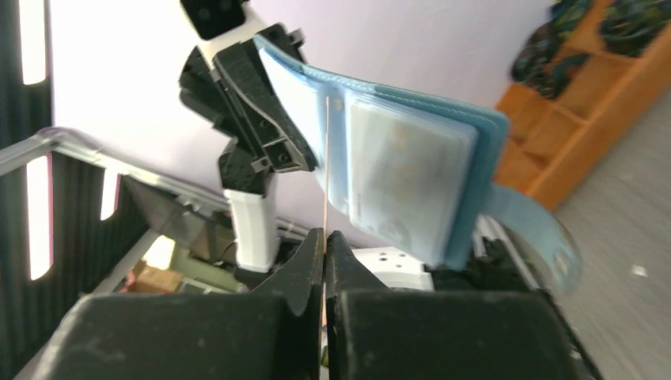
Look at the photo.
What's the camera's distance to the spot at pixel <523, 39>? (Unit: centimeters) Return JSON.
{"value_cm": 62.7}
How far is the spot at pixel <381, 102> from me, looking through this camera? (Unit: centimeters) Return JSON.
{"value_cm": 15.3}
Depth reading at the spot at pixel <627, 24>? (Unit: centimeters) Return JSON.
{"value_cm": 41.4}
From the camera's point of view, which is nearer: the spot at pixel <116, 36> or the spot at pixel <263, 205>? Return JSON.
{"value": "spot at pixel <263, 205>"}
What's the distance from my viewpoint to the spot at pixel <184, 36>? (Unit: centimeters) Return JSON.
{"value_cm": 65.6}
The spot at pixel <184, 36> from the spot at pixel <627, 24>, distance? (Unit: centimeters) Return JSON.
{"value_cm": 69.5}
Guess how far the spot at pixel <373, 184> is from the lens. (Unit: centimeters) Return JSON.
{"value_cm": 18.4}
